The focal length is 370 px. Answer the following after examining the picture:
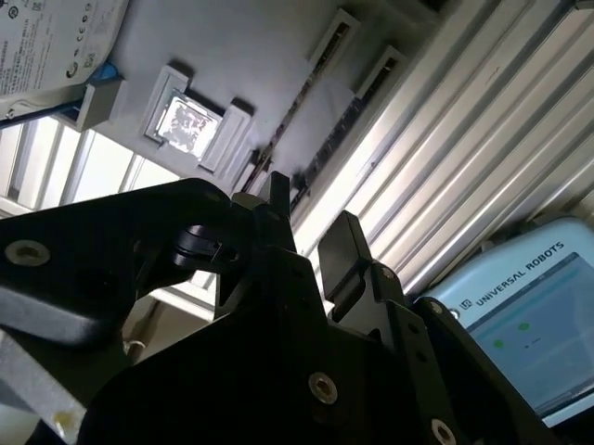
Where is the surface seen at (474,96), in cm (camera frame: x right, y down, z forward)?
(12.6, -8.8, 25.7)

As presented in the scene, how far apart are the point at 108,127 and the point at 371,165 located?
19.9 cm

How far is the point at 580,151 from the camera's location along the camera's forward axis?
0.900 ft

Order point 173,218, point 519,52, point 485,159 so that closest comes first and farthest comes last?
point 173,218, point 519,52, point 485,159

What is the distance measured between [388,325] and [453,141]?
8.74 inches

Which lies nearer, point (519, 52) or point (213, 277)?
point (519, 52)

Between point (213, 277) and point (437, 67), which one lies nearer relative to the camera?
point (437, 67)

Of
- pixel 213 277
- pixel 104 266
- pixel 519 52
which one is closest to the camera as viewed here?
pixel 104 266

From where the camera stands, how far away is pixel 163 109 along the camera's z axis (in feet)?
0.824

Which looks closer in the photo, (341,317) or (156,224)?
(156,224)

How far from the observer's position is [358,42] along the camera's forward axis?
237 millimetres

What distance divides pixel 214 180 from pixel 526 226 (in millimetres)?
253

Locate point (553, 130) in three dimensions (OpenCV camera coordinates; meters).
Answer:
(0.189, -0.068, 0.267)

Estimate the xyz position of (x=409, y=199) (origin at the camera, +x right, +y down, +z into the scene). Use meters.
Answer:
(0.092, -0.018, 0.297)

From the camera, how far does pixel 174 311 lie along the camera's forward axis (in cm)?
55.1

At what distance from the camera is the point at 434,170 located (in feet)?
0.932

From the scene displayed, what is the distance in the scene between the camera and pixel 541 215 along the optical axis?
0.983ft

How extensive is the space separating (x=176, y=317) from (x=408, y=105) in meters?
0.445

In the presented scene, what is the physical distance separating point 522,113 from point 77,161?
338 mm

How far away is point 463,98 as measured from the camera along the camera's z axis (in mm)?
258

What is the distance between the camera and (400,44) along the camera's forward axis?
23.8 cm

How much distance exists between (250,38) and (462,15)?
0.137 m

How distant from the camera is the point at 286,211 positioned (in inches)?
4.82
